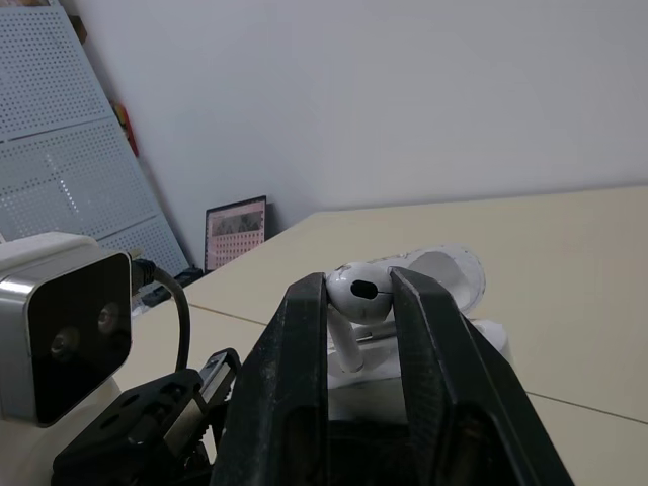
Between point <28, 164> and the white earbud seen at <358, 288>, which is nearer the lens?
The white earbud seen at <358, 288> is nearer.
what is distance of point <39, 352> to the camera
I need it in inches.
Its depth is about 3.6 inches.
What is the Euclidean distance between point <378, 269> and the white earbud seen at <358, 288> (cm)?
It's about 0.7 centimetres.
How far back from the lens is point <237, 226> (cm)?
108.7 centimetres, roughly.
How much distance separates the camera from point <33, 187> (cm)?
Roughly 107.5 centimetres.
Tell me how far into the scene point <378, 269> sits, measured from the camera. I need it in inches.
The camera is 3.8 inches from point <378, 269>.
